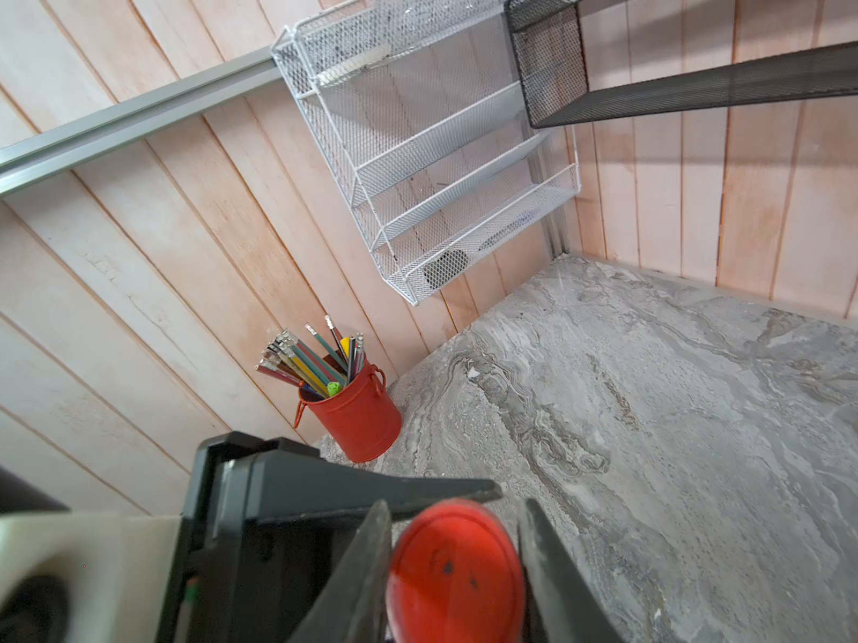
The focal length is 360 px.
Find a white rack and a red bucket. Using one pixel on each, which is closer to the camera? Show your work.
White rack: pixel (355, 61), depth ≈ 37.3 cm
Red bucket: pixel (358, 416), depth ≈ 45.5 cm
Depths: 37.3 < 45.5
Closer: white rack
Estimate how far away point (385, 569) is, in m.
0.080
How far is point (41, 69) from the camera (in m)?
0.362
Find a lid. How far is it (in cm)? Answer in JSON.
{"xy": [455, 590], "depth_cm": 7.6}
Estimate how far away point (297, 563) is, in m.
0.115
